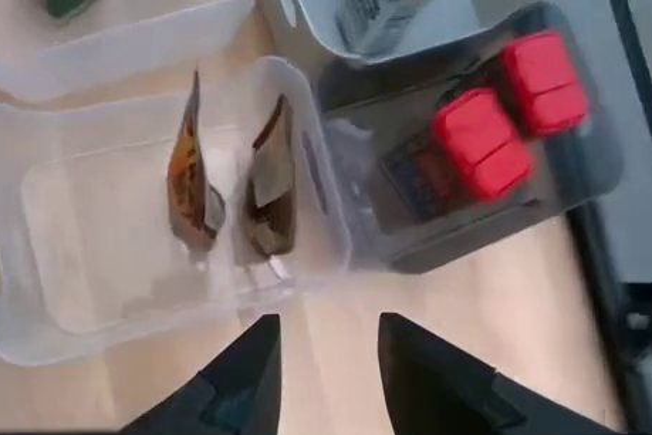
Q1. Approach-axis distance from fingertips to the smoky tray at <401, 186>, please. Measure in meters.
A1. 0.270 m

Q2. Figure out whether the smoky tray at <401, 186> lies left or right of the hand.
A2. right

